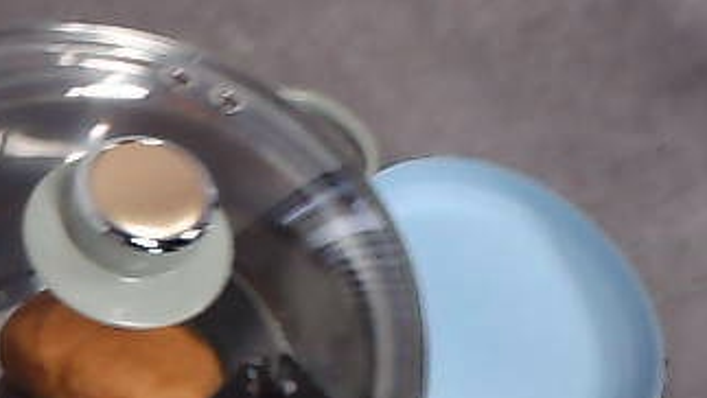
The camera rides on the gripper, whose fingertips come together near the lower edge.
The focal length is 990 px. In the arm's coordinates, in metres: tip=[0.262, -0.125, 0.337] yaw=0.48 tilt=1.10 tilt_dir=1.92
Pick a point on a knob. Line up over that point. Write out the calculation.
Knob: pixel (128, 230)
Spot straight below the gripper: below the picture
Gap right in the picture ≈ -0.013 m
Gap up in the picture ≈ 0.129 m
Picture right, in the arm's axes = (cos(yaw), sin(yaw)) = (cos(0.48), sin(0.48)) = (0.887, 0.462)
Picture up, in the arm's axes = (-sin(yaw), cos(yaw)) = (-0.462, 0.887)
Move = gap right × picture right + gap up × picture up = -0.013 × (0.887, 0.462) + 0.129 × (-0.462, 0.887) = (-0.071, 0.108) m
Goal = tip + move = (0.262, -0.125) + (-0.071, 0.108) = (0.191, -0.017) m
Length of the move = √((-0.071)² + 0.108²) = 0.129 m
Lined up already (within 0.02 m)? 0.129 ≥ 0.02, so no
